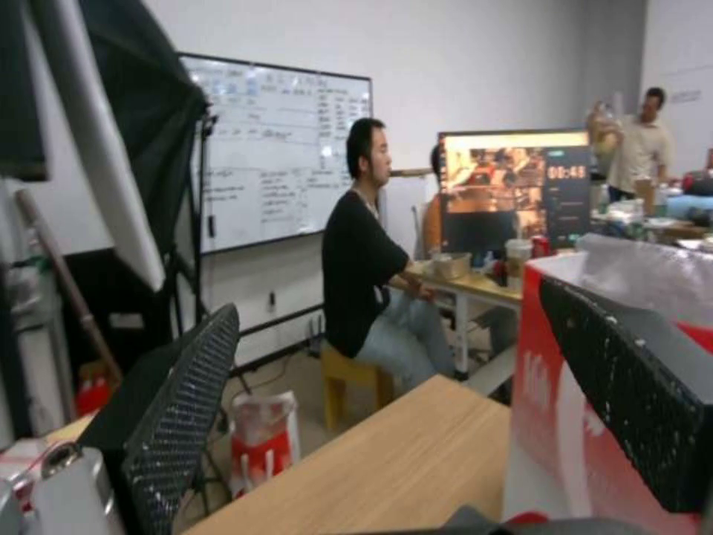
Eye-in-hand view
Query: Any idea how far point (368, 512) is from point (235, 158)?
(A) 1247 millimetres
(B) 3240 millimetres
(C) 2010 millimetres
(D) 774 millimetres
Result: (C)
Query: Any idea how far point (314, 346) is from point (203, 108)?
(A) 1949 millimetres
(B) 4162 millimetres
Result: (A)
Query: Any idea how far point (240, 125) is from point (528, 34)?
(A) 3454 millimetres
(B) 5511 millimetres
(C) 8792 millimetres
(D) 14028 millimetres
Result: (A)
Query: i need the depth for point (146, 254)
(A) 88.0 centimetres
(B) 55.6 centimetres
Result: (A)
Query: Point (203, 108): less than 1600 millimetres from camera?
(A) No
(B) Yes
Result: (B)
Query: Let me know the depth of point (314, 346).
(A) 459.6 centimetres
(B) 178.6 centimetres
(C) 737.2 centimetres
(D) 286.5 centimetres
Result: (D)
